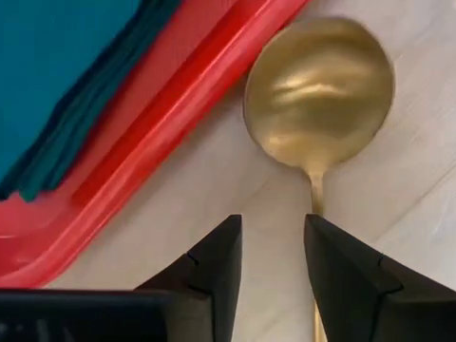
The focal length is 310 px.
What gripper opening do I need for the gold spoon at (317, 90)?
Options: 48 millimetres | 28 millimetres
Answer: 48 millimetres
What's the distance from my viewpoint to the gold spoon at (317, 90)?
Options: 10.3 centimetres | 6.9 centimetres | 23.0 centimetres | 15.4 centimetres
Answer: 10.3 centimetres
